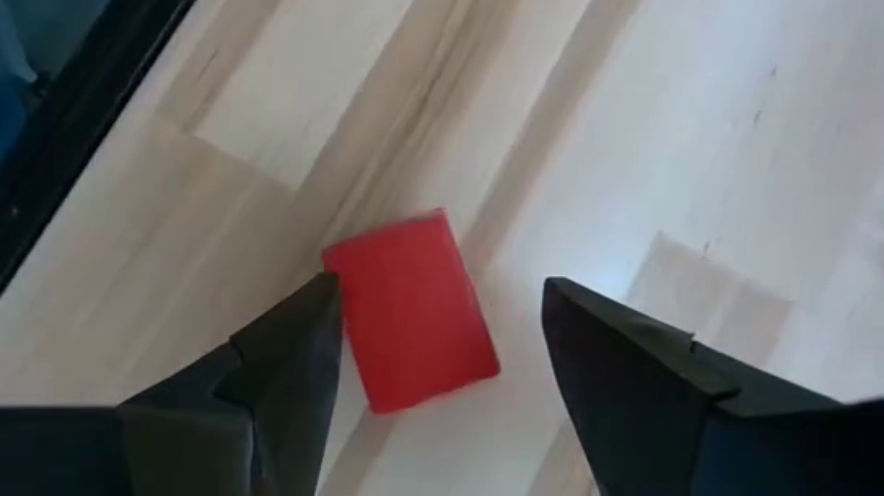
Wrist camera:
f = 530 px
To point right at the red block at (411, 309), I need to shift 0.7 centimeters left and 0.6 centimeters down.
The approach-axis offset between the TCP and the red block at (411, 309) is 0.5 centimeters.
